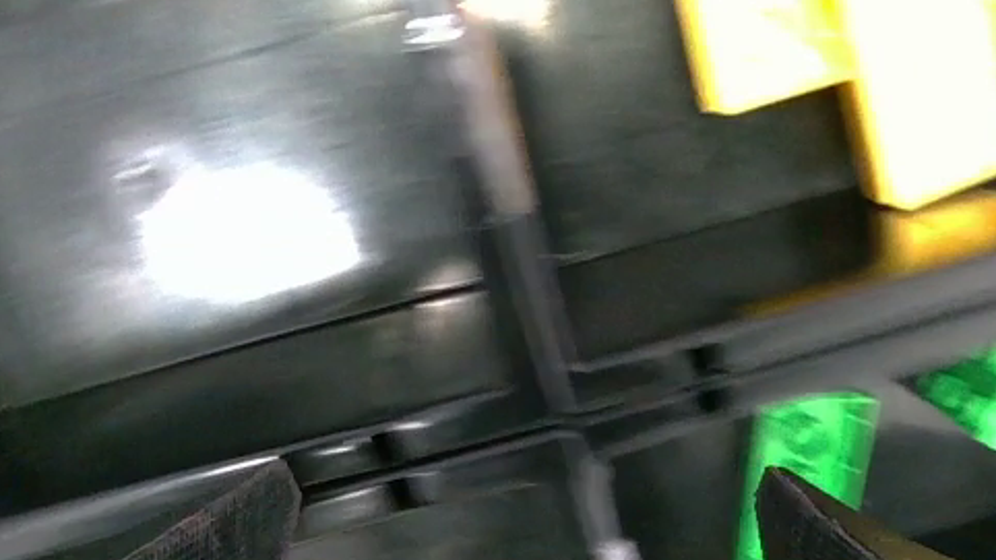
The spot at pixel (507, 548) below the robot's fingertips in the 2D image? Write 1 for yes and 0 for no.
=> 1
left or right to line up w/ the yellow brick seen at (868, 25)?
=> right
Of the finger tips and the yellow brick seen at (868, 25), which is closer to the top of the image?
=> the yellow brick seen at (868, 25)
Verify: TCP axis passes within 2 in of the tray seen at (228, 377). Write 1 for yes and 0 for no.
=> 0
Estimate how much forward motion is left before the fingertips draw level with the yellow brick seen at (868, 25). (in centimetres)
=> 9.9 cm
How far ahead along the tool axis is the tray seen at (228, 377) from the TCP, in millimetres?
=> 47 mm
